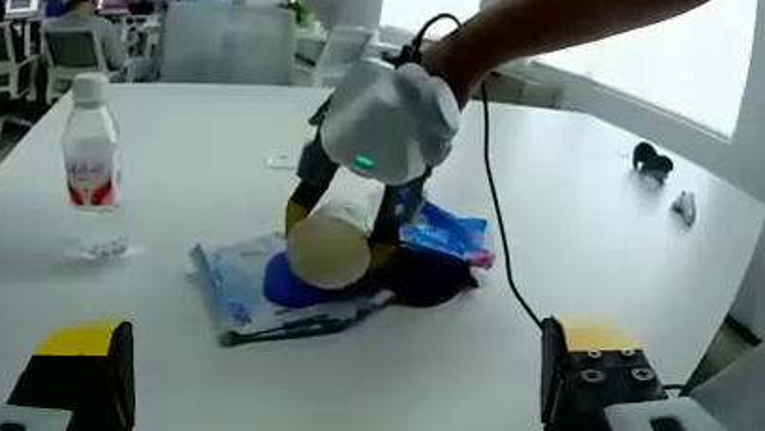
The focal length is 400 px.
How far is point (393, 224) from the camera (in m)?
0.323
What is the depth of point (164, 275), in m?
0.343
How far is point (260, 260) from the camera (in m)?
0.373
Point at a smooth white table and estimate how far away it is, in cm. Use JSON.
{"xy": [250, 409], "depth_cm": 22.8}
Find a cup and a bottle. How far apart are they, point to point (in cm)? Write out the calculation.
Cup: at (329, 245), depth ≈ 33.2 cm
Bottle: at (91, 168), depth ≈ 30.1 cm
Difference across the image ≈ 21.6 cm
Depth difference = 33.2 − 30.1 = 3.1 cm
Straight-line distance = √(difference across the image² + depth difference²) = √(21.6² + 3.1²) = 21.8 cm
